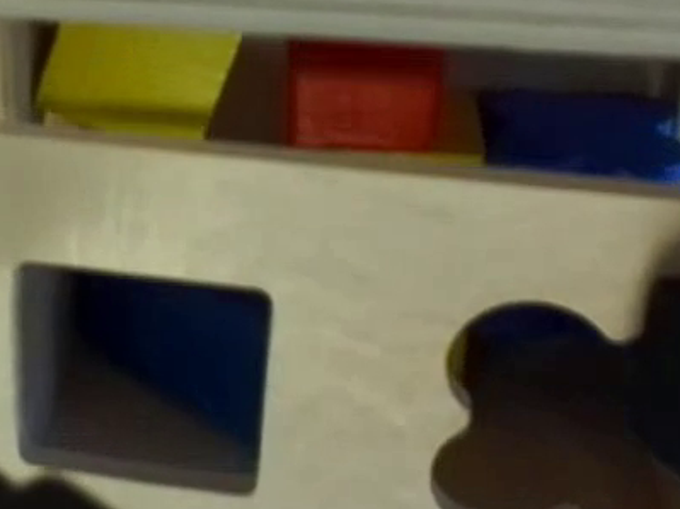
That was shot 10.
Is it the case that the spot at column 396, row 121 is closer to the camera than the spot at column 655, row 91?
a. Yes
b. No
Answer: a.
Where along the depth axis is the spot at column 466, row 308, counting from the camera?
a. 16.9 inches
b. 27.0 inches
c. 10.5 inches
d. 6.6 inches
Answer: d.
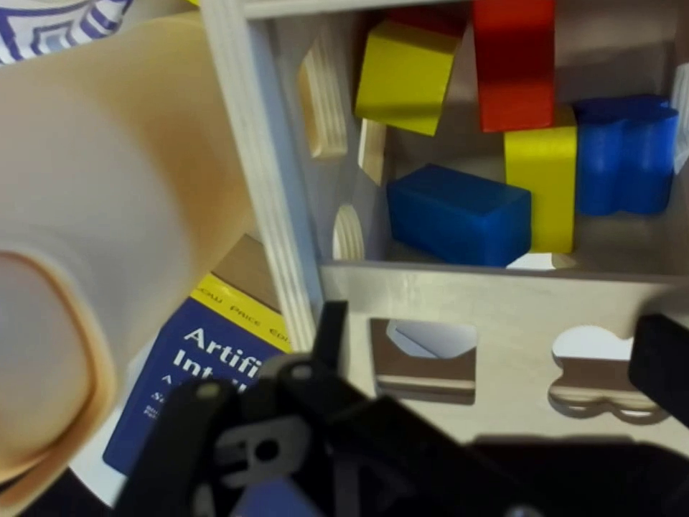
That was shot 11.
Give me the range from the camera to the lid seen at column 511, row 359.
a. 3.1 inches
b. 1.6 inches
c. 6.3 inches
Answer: c.
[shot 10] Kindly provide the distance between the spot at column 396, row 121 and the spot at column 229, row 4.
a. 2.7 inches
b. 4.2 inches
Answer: a.
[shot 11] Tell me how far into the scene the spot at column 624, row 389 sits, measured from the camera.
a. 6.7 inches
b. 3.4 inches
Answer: a.
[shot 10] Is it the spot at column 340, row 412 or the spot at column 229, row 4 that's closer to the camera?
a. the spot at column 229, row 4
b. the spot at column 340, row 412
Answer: a.
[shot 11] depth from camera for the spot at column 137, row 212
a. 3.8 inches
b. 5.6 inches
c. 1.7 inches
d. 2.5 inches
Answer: b.
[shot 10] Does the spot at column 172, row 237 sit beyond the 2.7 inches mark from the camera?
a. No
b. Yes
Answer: b.
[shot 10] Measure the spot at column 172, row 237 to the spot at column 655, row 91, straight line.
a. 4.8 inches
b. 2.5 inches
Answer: a.
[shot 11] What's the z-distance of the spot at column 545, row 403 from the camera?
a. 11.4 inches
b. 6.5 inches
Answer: b.
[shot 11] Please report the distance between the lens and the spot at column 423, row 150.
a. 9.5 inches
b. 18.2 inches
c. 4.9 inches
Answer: a.
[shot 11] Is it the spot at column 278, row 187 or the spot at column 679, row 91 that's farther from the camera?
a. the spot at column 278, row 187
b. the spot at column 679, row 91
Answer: b.
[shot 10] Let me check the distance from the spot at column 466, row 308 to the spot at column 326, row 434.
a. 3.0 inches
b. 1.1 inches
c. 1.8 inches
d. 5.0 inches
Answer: b.
